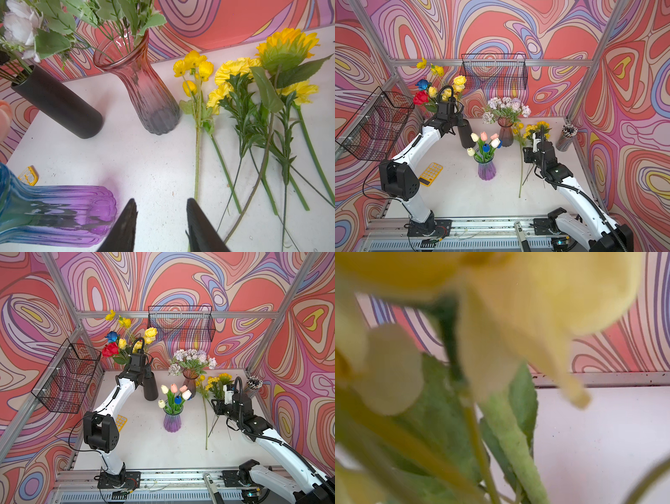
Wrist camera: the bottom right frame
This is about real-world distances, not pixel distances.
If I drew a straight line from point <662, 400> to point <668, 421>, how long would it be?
1.2 inches
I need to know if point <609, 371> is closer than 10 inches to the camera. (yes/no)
no
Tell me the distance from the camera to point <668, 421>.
14.5 inches
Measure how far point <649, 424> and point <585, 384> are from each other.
4.2 inches
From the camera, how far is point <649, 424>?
14.6 inches
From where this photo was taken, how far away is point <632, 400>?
15.5 inches
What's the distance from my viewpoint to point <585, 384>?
16.8 inches
